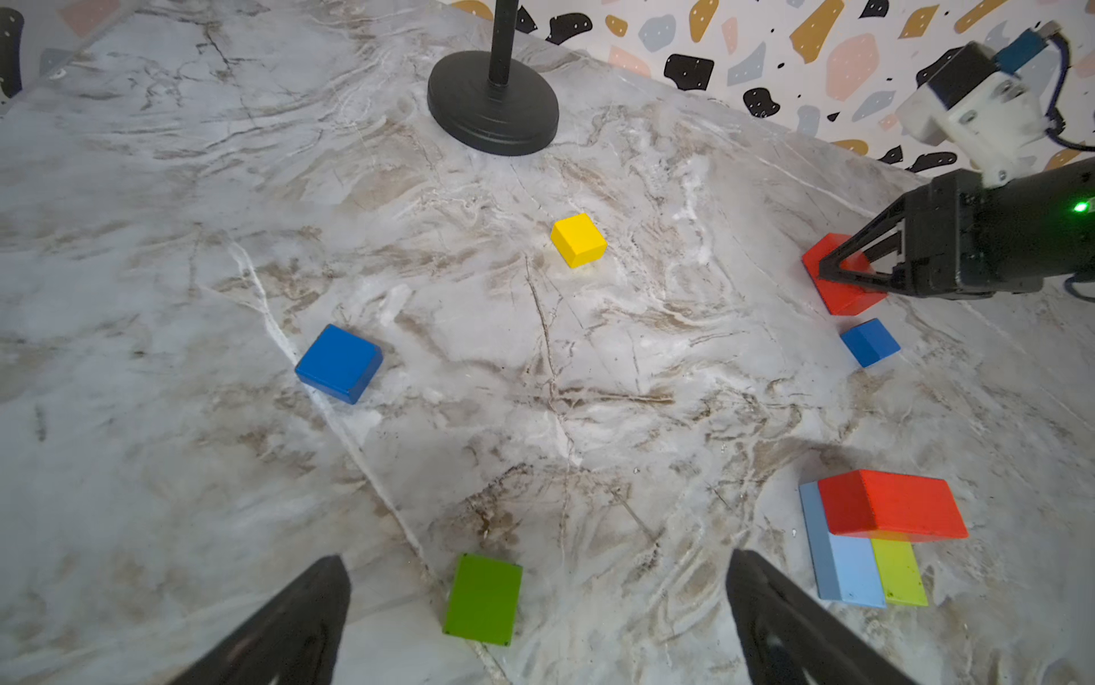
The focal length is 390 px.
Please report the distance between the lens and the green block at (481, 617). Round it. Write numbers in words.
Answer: Seven inches
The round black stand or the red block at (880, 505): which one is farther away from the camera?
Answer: The round black stand
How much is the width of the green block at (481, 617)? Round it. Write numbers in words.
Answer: One inch
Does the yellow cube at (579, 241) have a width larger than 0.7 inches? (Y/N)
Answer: Y
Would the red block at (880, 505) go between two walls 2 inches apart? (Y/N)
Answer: Y
